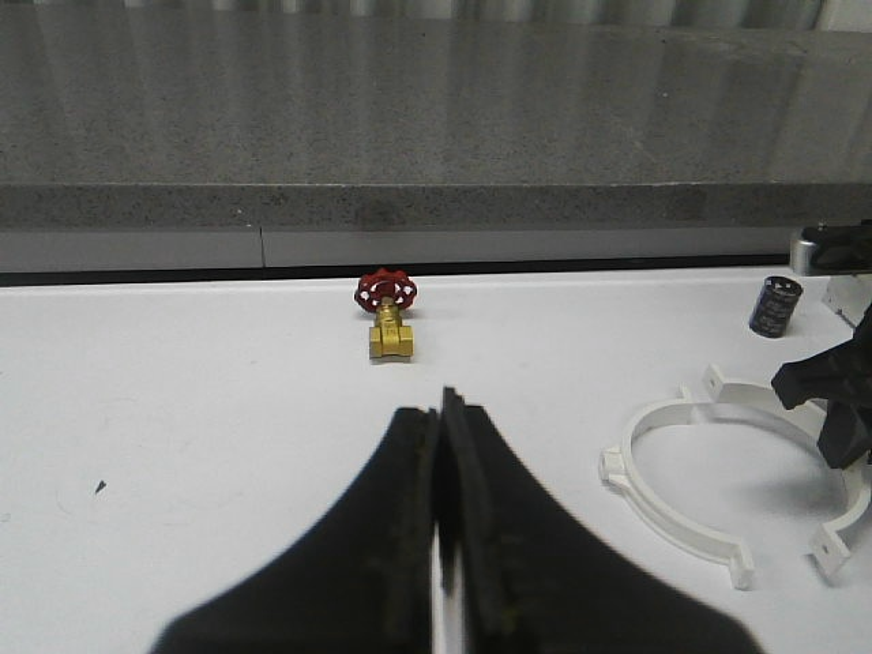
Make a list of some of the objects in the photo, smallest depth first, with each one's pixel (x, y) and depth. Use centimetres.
1. black cylinder: [778, 297], 55.2 cm
2. brass valve with red handle: [384, 293], 55.8 cm

